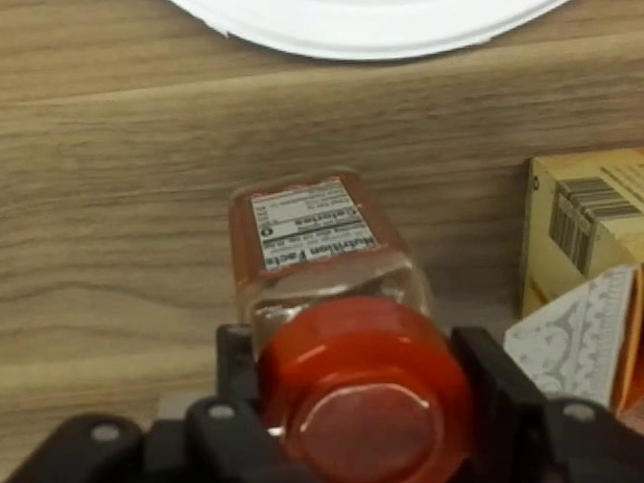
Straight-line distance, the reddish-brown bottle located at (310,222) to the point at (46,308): 5 inches.
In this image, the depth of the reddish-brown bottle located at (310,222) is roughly 8 inches.
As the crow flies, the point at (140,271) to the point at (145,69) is 3 inches.
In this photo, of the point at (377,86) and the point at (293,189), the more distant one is the point at (377,86).
